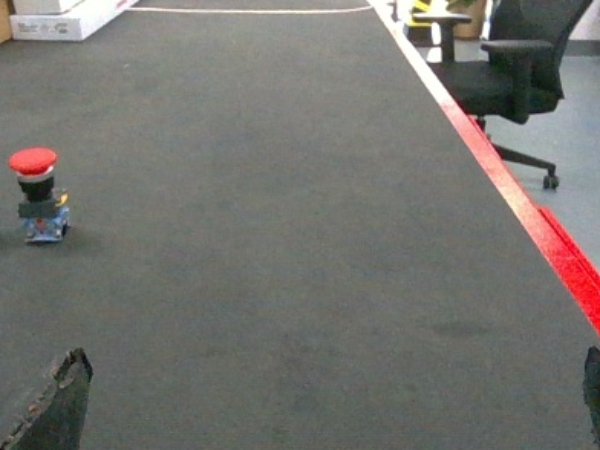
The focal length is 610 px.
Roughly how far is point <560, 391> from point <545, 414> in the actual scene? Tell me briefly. roughly 1.0 inches
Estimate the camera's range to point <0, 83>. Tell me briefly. Estimated at 36.9 inches.
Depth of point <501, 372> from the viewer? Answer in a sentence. It's roughly 16.3 inches from the lens.
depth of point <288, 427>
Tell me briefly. About 14.4 inches.
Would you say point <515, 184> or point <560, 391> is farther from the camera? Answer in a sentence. Point <515, 184> is deeper.
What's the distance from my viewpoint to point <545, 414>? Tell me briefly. Around 15.1 inches.
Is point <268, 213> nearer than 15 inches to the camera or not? nope
